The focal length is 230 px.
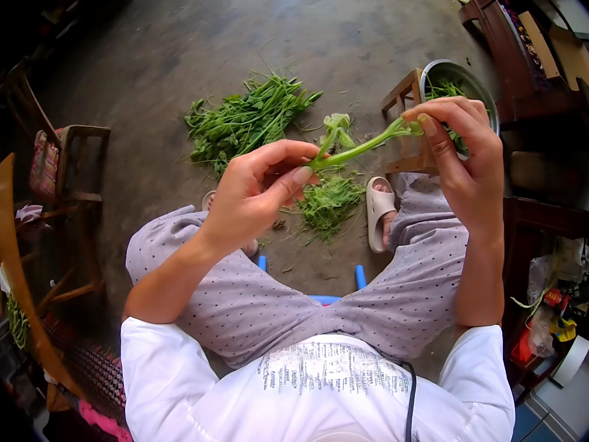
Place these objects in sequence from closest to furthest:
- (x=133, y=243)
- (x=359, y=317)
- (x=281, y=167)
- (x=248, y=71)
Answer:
(x=281, y=167), (x=133, y=243), (x=359, y=317), (x=248, y=71)

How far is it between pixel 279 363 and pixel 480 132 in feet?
1.054

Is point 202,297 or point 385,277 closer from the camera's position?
point 202,297

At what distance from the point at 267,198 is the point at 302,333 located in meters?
0.303

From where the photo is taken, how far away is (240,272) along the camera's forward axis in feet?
1.400

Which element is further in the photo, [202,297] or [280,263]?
[280,263]

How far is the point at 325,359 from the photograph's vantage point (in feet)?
0.903

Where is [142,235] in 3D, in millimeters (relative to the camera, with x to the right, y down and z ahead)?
(-244, 23, 304)

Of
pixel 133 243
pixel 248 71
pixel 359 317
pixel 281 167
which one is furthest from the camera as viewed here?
pixel 248 71

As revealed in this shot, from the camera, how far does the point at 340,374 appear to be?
0.799 ft

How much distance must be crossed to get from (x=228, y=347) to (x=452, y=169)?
0.430 metres

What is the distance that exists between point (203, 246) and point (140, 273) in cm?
18.9

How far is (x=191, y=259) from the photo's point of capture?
198 mm

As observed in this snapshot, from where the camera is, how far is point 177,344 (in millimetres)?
238

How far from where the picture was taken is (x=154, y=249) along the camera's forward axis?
0.985 ft

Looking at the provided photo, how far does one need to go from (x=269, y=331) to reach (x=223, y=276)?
5.54 inches

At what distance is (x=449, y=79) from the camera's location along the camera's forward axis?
0.392 m

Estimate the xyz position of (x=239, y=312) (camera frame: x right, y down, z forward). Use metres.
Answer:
(-0.101, 0.165, 0.382)

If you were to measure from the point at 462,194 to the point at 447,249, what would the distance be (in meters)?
0.205

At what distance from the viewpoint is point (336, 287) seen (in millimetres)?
791

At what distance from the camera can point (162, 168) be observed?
2.375ft

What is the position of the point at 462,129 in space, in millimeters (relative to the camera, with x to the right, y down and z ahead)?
(124, -69, 124)

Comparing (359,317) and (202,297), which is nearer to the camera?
(202,297)
